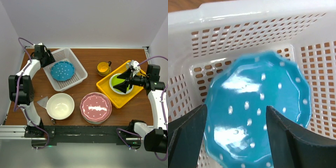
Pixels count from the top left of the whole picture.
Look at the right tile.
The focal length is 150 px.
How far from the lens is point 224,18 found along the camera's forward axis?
0.126 metres

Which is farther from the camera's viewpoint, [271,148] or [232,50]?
[232,50]

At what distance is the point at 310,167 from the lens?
0.058 m

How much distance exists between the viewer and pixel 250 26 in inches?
6.05

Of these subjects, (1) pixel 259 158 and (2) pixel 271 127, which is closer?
(2) pixel 271 127

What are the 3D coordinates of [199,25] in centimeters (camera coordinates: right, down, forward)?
(-4.4, -4.9, 12.1)

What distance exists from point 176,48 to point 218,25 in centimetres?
4.8

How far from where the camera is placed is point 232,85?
8.32 inches

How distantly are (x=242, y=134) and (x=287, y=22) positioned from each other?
167 mm

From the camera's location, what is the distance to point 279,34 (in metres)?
0.212

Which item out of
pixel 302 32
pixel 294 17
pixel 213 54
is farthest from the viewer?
pixel 302 32

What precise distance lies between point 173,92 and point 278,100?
16.1 cm

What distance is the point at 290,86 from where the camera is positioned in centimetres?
25.5

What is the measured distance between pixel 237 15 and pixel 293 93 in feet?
0.564

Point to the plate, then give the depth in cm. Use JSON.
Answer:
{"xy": [257, 110], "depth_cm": 23.3}

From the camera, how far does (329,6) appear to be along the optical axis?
171mm

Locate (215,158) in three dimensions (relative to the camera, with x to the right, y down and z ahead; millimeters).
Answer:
(-52, 106, 209)

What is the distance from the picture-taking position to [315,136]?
78 mm
